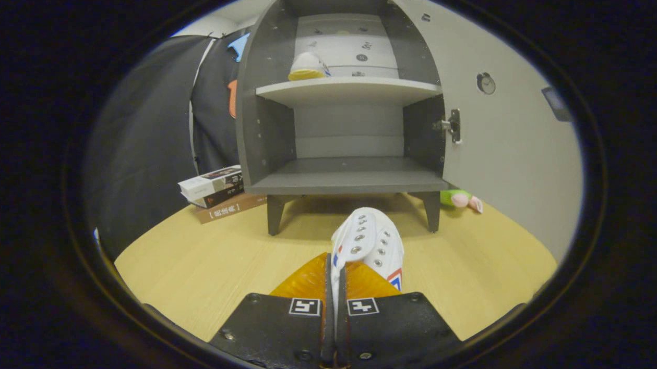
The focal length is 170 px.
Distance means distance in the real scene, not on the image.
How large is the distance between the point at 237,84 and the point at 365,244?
32.9 cm

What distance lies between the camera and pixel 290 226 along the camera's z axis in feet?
1.228

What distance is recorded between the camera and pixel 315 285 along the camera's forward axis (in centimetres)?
9.0

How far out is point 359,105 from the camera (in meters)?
0.429

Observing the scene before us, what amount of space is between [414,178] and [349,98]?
25.3 cm

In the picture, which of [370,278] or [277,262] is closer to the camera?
[370,278]

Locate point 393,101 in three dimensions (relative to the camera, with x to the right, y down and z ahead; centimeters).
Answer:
(15.8, -23.7, 35.3)

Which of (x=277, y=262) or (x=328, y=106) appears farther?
(x=328, y=106)

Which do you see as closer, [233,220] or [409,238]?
[409,238]

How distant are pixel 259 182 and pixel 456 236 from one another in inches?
16.01

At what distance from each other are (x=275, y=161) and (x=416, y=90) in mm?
341

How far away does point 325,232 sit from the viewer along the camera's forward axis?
0.346m

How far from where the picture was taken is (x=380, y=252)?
0.141m

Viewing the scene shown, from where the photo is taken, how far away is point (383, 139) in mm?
472

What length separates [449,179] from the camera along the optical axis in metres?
0.218

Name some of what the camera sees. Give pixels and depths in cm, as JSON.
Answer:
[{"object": "pale wooden worktop", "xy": [201, 268], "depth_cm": 21.9}, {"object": "metal hinge", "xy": [453, 125], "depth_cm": 19.3}, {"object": "white sneaker", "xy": [368, 244], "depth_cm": 13.7}]

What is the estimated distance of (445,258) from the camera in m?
0.213

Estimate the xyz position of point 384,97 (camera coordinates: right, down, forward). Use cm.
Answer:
(12.3, -22.4, 31.9)
